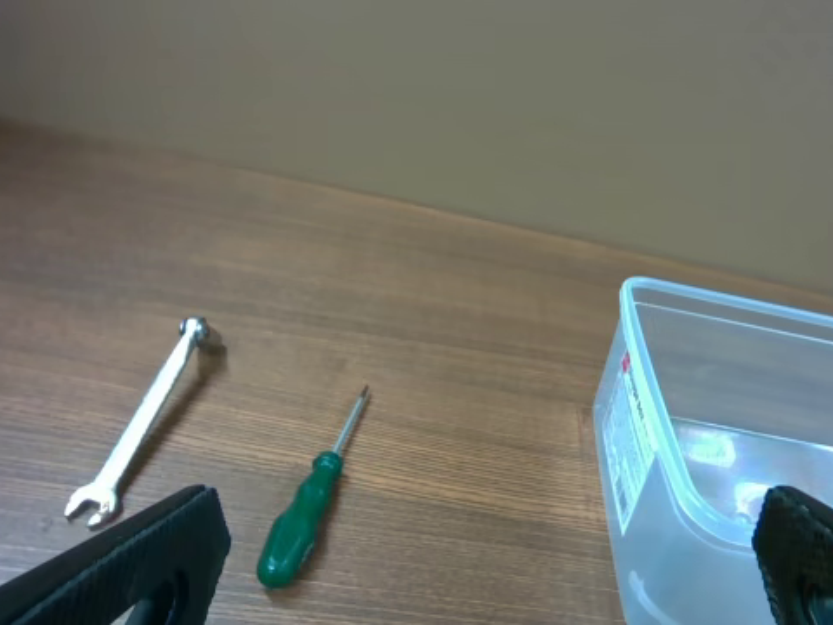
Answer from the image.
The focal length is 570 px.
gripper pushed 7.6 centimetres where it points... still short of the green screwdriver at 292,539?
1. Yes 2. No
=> 1
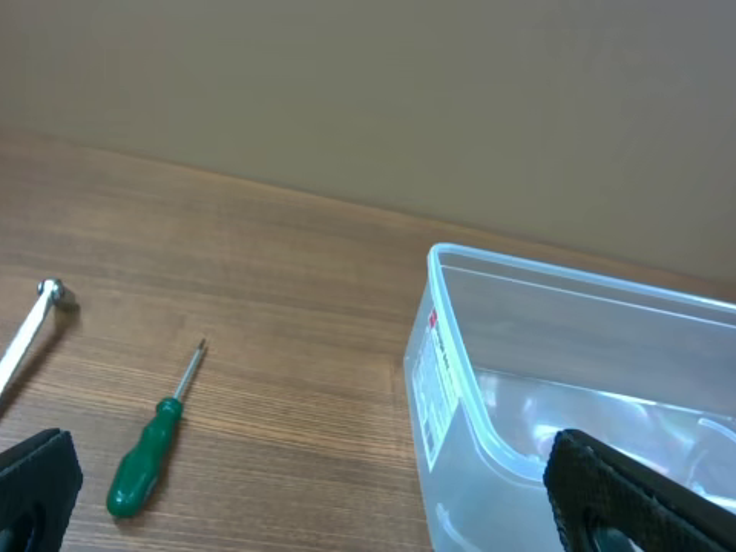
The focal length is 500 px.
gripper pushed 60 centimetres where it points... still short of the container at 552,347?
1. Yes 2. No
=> 2
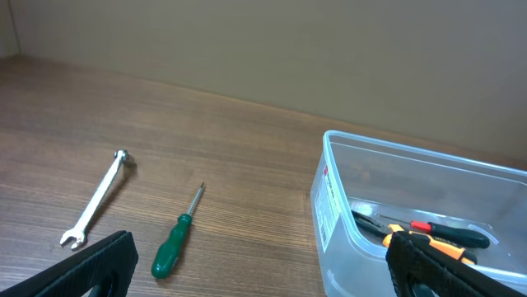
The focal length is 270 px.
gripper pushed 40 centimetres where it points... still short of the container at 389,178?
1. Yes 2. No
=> 2
